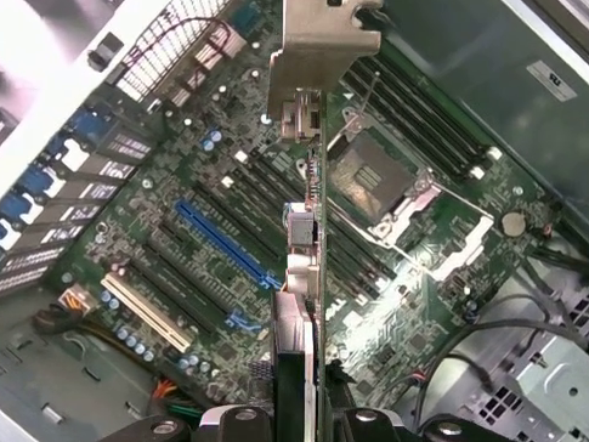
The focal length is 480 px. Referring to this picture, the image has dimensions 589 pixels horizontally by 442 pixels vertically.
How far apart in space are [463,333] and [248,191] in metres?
0.208

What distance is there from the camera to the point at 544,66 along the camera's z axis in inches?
10.86

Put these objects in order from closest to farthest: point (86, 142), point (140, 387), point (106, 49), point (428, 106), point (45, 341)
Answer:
point (106, 49), point (86, 142), point (45, 341), point (140, 387), point (428, 106)

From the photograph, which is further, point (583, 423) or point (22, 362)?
point (583, 423)

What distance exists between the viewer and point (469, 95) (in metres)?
0.367

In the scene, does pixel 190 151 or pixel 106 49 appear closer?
pixel 106 49

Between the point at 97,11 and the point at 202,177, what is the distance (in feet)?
0.532

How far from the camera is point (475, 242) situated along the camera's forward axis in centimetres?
34.4

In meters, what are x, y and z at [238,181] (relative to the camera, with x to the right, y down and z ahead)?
(-0.044, -0.031, 0.379)

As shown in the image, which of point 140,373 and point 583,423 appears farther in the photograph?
point 140,373

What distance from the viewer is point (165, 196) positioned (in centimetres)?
38.0

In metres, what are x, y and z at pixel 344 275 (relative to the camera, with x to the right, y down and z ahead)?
(0.040, 0.044, 0.388)

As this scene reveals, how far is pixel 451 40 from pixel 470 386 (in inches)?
11.14

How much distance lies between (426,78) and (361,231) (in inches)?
5.23

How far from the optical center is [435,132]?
390 mm

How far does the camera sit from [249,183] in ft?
1.236

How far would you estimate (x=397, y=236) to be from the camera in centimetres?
38.0

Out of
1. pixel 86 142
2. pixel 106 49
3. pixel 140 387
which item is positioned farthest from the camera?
pixel 140 387

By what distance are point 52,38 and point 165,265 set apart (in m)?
0.208

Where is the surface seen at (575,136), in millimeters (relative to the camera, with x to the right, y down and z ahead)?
(177, -53, 309)

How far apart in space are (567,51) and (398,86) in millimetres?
152

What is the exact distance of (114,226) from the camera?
379 millimetres

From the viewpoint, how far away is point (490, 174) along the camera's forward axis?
39.4cm
